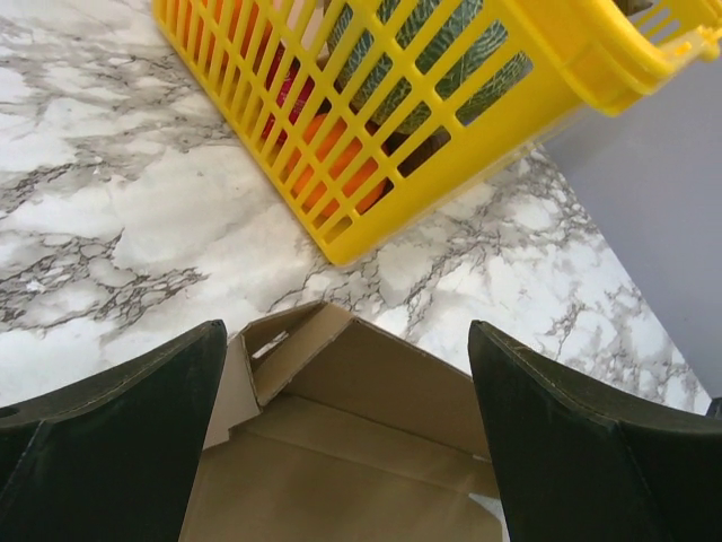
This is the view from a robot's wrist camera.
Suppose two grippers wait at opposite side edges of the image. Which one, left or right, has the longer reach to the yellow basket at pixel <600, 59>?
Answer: left
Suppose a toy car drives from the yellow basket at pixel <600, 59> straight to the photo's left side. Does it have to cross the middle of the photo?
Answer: yes
